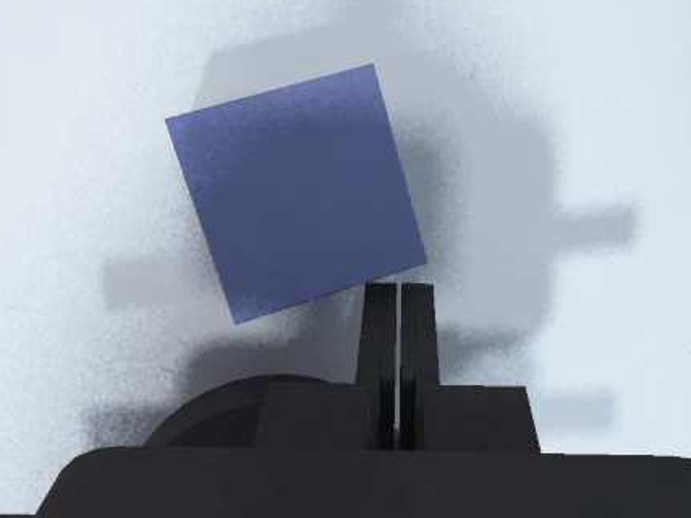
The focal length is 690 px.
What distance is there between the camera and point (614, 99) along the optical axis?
0.497 feet

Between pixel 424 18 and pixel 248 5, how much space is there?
1.39 inches

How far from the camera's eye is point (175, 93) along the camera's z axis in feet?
0.455

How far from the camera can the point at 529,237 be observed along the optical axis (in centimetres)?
15.2

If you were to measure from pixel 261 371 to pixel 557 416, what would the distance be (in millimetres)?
69

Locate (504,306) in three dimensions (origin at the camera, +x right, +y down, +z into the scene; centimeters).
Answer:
(3.5, 1.1, 15.3)

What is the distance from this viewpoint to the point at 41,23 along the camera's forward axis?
134 millimetres

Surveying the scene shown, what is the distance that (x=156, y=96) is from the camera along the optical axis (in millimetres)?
138

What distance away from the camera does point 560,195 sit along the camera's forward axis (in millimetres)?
152

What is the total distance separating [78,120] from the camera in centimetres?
13.7

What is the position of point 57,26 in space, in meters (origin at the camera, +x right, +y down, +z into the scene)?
(-0.053, -0.043, 0.135)

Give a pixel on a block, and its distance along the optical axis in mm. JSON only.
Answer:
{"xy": [298, 191], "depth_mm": 111}

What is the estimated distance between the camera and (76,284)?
0.458 ft
